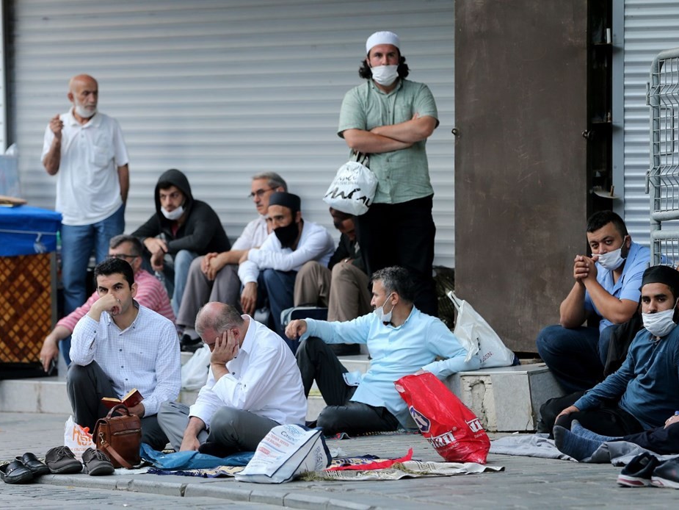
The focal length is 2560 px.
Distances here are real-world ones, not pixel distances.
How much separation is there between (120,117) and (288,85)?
218cm

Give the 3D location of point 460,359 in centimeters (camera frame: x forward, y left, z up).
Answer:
(1706, -81, -70)

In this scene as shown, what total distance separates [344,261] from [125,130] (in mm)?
5755

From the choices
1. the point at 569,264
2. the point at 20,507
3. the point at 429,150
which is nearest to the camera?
the point at 20,507

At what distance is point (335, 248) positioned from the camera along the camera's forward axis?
22.2 meters

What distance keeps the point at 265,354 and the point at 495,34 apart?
211 inches

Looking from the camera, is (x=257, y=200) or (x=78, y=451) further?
(x=257, y=200)

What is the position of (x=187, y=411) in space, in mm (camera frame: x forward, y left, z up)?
(15261, 905, -929)

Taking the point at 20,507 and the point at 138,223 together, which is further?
the point at 138,223

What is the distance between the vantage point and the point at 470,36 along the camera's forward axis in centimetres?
1917

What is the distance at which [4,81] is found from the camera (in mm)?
25840

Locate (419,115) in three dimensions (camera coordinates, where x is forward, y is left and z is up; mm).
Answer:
(19154, -599, 1046)

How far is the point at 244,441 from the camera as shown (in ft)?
46.7

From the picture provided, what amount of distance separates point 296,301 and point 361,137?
1.99m

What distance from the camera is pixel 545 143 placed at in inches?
734

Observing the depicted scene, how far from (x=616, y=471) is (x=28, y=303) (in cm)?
1018

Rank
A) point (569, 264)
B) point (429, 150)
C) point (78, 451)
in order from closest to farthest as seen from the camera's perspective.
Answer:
point (78, 451)
point (569, 264)
point (429, 150)

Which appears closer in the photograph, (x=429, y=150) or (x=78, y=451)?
(x=78, y=451)

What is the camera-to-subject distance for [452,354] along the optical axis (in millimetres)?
17154

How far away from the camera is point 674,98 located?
15.0 m

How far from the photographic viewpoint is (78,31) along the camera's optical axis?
2556 cm

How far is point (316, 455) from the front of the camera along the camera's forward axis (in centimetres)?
1316

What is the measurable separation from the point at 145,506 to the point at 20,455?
13.3 ft
